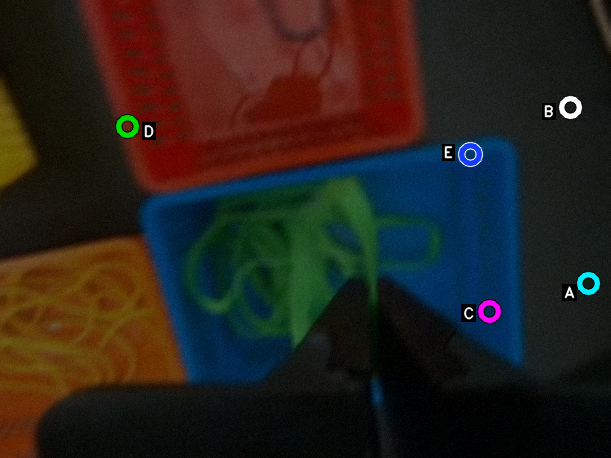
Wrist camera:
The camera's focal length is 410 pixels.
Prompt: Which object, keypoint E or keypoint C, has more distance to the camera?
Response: Of keypoint E and keypoint C, the one farther from the camera is keypoint C.

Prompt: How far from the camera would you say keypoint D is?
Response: From where the picture was taken, keypoint D is about 15.8 cm away.

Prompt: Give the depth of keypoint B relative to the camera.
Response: Keypoint B sits 21.9 cm from the camera.

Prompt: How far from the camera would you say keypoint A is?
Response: From the lens, keypoint A is about 24.5 cm away.

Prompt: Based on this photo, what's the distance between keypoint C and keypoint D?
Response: Keypoint C and keypoint D sit about 18.2 cm from each other.

